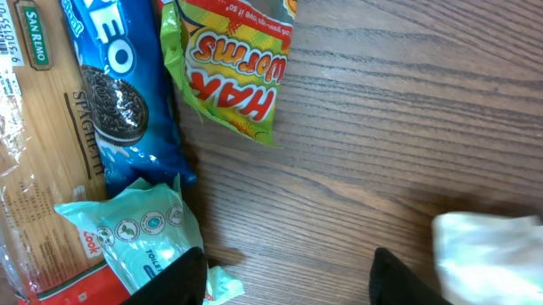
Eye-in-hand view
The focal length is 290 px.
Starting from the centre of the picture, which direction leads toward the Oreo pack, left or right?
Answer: left
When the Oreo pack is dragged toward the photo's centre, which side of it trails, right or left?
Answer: left
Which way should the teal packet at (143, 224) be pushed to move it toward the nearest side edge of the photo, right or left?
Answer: left
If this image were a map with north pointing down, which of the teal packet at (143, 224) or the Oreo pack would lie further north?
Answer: the teal packet
